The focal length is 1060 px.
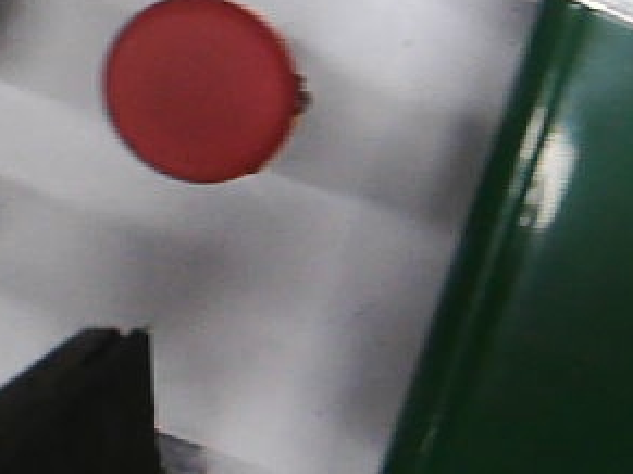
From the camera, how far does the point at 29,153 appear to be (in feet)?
0.970

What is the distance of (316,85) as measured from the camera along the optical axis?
0.968 ft

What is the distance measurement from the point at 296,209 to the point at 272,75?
0.277 ft

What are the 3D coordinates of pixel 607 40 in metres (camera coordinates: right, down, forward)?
(0.063, -0.043, 0.225)

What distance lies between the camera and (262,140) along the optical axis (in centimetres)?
22.2

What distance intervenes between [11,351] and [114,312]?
0.091 ft

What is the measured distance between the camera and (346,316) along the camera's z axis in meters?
0.305

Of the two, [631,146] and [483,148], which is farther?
[483,148]

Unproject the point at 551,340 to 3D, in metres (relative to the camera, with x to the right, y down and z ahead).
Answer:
(0.052, 0.023, 0.235)

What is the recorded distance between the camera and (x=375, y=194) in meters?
0.300

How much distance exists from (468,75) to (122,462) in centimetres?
20.7

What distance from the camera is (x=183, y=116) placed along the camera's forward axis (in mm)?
221

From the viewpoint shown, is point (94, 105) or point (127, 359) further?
point (94, 105)

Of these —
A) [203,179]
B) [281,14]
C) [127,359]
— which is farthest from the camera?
[281,14]

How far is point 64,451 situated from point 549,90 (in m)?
0.159

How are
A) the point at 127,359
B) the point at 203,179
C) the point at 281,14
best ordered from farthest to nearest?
the point at 281,14, the point at 203,179, the point at 127,359

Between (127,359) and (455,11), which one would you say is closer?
(127,359)

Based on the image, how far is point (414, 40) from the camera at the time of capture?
29.3 cm

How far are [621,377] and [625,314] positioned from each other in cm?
1.4

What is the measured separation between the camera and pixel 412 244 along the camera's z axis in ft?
0.993

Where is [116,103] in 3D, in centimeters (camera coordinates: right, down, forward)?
(-4.0, -2.7, 22.1)

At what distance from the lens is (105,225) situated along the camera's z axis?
0.300 meters

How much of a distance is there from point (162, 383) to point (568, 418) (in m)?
0.119
